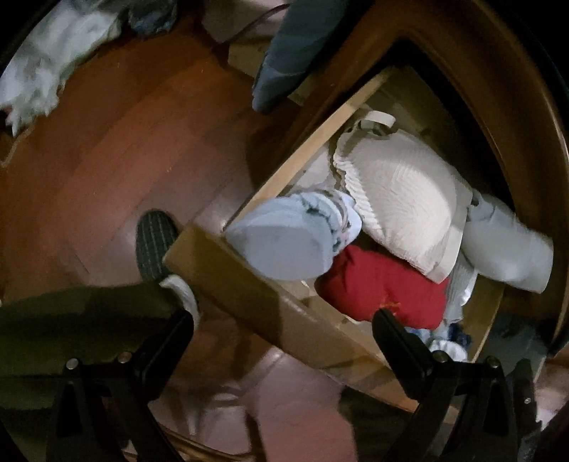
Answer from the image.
(1) Estimate how far from the lens the spot at pixel (267, 365) is.
A: 747mm
B: 438mm
Solution: B
(2) What's the length of the vector from the spot at pixel (362, 145) to the spot at pixel (179, 128)?
A: 413mm
B: 883mm
Solution: A
(3) Need the closer of the spot at pixel (143, 83) and the spot at pixel (362, 145) to the camera.
A: the spot at pixel (362, 145)
B: the spot at pixel (143, 83)
Solution: A
